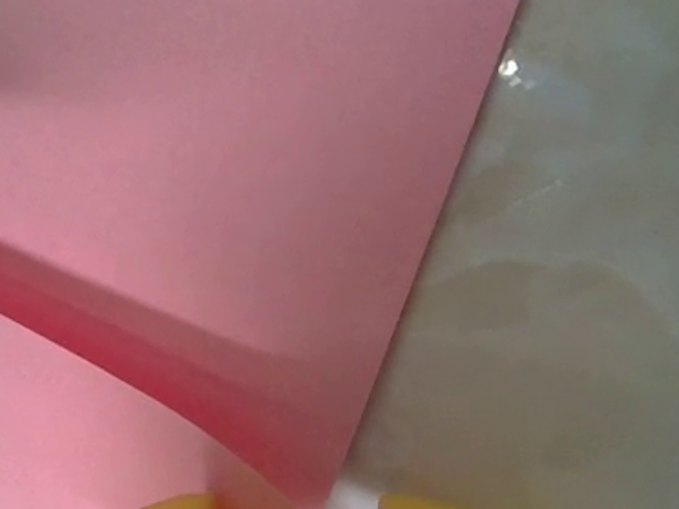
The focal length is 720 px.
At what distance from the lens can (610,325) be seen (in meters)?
0.084

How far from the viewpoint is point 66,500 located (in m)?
0.121

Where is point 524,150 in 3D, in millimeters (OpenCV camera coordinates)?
(21, -12, 82)

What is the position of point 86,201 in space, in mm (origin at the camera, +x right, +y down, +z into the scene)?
(-37, -8, 104)

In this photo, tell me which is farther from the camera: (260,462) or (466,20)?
(260,462)

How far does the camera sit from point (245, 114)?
9.2 centimetres

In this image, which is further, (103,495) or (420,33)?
(103,495)

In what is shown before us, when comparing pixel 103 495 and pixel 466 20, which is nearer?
pixel 466 20

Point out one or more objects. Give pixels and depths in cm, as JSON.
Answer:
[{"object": "paper", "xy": [167, 86], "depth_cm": 9.5}]

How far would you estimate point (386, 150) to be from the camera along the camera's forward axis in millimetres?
87

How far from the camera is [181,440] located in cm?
10.9

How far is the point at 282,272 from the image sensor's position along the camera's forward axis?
9.6cm

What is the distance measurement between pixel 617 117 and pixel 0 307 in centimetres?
9.6

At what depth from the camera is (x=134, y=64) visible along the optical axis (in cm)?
9.6

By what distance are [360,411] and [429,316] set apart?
0.056ft

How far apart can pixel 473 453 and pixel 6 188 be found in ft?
0.260

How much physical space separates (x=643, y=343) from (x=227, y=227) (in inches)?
2.10

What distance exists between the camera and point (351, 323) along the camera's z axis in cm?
9.4
